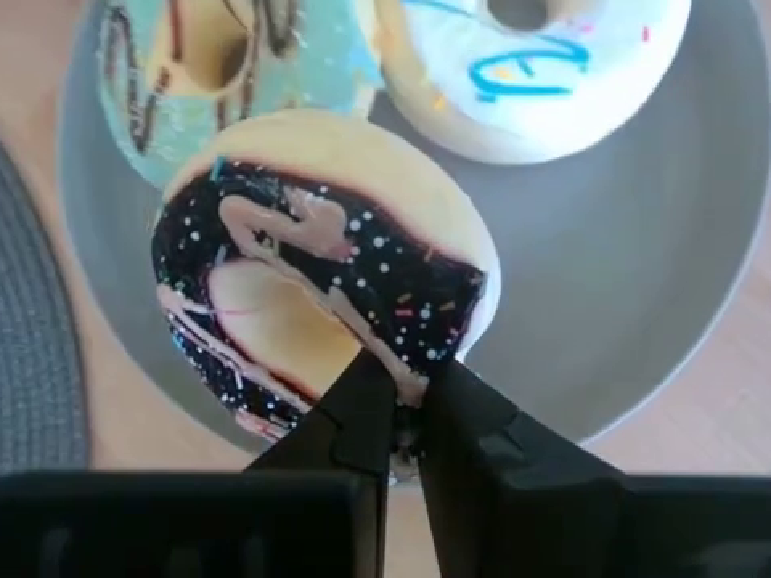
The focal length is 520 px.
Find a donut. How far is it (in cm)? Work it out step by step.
Pixel: (513, 95)
Endpoints: (387, 82), (659, 82)
Apparent size = 659 - 387 = 272 px
Real size: about 6.8 cm
Depth = focal length * real size / apparent size = 520 * 6.8 / 272 = 13.0 cm
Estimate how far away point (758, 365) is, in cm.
14.8
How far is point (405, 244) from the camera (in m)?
0.083
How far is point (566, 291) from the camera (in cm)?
15.0
